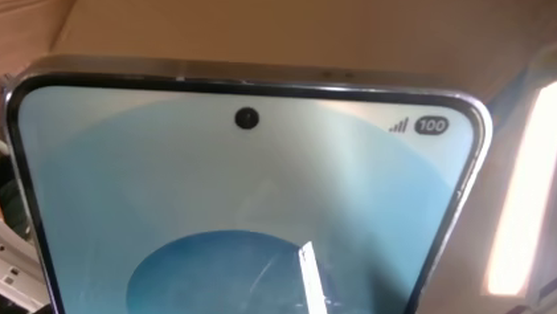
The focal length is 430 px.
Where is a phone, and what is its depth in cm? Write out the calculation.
Position in the image: (245, 191)
Opposite edges: (34, 232), (443, 246)
Size in pixels = sqrt((443 - 34)^2 + (246 - 232)^2) = 409 px
True size: about 7.3 cm
Depth = focal length * true size / size in pixels = 430 * 7.3 / 409 = 7.7 cm
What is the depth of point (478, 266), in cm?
236.8
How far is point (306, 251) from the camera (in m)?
0.08
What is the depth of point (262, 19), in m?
0.83
